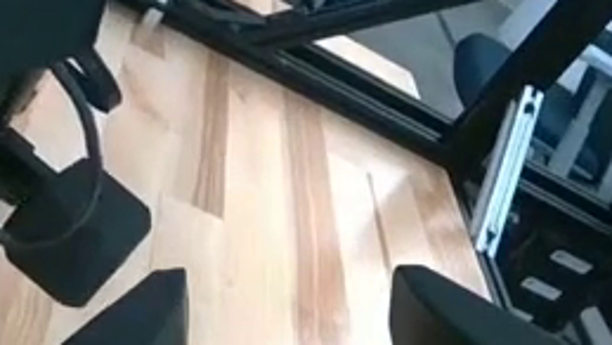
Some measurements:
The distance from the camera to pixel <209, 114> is 560 millimetres.
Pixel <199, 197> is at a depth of 477 millimetres.
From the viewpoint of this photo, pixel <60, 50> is 180 millimetres away.
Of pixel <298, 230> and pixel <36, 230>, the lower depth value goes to pixel <36, 230>.
